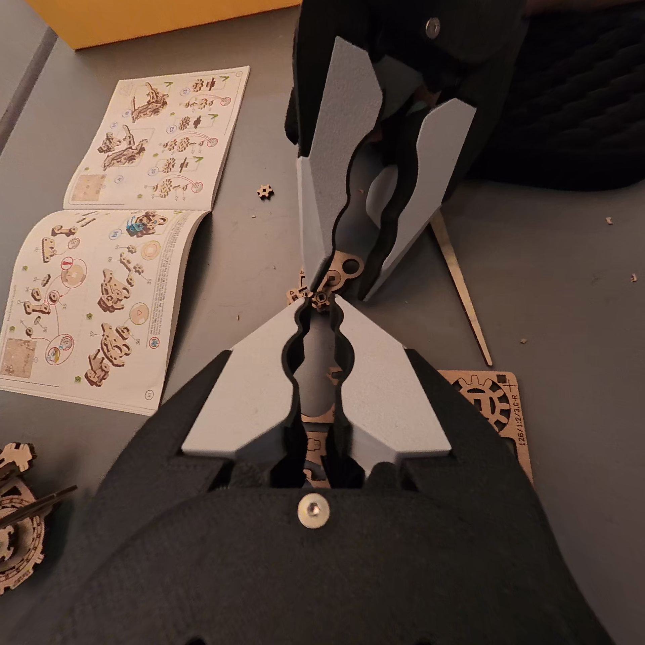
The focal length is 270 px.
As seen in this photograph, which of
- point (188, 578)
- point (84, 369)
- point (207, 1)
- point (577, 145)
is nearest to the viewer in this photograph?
point (188, 578)

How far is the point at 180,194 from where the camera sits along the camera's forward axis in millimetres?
216

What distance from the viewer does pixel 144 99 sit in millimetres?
259

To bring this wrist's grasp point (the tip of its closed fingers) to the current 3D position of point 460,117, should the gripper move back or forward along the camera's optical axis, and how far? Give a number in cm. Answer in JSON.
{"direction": "back", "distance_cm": 3.0}

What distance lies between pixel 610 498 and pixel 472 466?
127 mm

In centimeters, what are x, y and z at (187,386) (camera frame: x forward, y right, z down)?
(8.2, -4.1, 1.9)

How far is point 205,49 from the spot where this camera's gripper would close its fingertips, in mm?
301

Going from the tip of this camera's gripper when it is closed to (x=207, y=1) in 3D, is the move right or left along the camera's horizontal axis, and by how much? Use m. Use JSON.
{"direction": "left", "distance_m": 0.109}

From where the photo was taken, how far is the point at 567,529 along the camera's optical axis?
0.406 ft

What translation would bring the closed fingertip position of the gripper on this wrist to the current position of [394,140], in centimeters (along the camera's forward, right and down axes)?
(2.1, 4.7, -10.3)

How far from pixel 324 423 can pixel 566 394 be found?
0.126m

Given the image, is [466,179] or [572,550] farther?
[466,179]

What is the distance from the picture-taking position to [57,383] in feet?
0.610

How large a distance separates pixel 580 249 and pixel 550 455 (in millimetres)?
117

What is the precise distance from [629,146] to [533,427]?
0.163 m

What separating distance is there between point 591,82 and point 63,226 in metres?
0.373

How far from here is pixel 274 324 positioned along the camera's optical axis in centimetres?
10.9

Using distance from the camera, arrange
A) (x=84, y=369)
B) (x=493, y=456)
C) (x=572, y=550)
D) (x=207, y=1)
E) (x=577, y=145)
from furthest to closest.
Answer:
(x=207, y=1) > (x=84, y=369) > (x=577, y=145) > (x=572, y=550) > (x=493, y=456)

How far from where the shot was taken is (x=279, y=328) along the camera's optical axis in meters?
0.107

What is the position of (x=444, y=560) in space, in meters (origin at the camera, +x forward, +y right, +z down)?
(0.044, 0.020, 0.039)

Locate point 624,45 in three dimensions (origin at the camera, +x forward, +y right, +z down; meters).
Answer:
(0.166, 0.185, -0.170)

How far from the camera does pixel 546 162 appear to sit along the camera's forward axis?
6.28 inches

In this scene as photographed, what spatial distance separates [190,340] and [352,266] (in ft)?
0.387

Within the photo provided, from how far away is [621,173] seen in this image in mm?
154

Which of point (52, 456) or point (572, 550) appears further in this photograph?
point (52, 456)

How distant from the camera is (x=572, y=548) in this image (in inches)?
4.79

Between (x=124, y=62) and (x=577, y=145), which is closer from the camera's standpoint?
(x=577, y=145)
